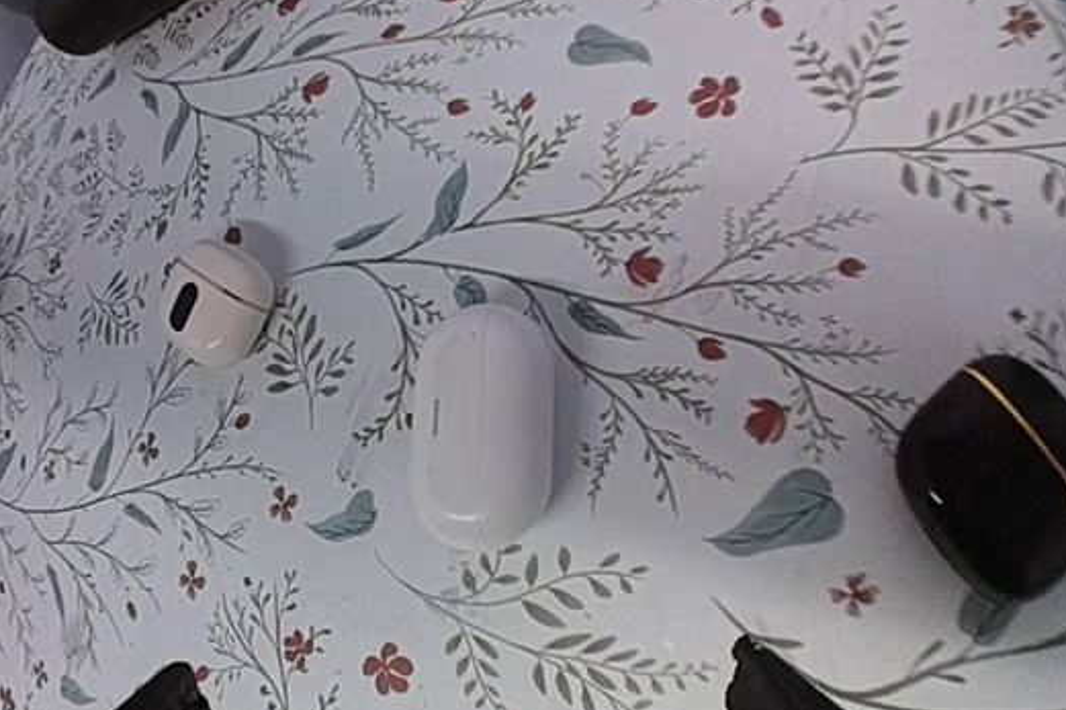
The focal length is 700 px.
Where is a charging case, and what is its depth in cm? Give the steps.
Position in the image: (481, 430)
Endpoints: (478, 549), (485, 306)
Size in pixels = √((485 - 478)² + (549 - 306)²) = 243 px
Physical size ≈ 6.5 cm
Distance from the camera = focal length · physical size / size in pixels = 700 · 6.5 / 243 = 18.7 cm
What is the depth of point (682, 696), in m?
0.153
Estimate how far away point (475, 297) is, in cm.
21.6
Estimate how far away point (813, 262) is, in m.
0.169
